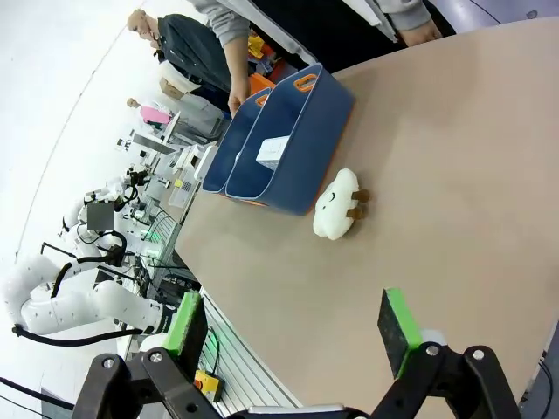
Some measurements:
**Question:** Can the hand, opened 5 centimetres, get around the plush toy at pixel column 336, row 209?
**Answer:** Nope.

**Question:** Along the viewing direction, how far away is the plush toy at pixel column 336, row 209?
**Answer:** It's about 41.8 centimetres away.

